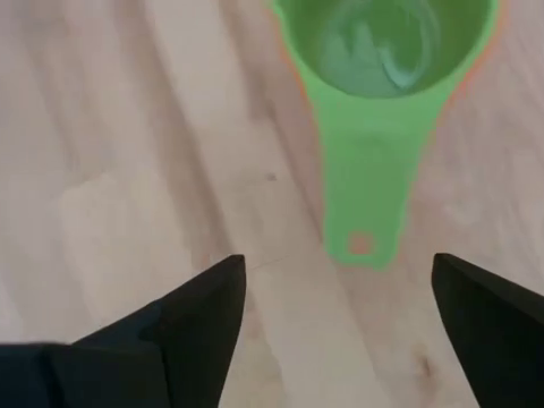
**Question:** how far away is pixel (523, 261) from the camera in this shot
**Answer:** 165 millimeters

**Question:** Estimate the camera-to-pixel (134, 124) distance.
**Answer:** 215 millimeters

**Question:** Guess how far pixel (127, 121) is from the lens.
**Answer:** 216 millimeters

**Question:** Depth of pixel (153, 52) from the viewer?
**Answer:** 212 millimeters

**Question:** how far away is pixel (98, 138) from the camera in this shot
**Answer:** 220 millimeters

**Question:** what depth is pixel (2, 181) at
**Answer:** 235 millimeters

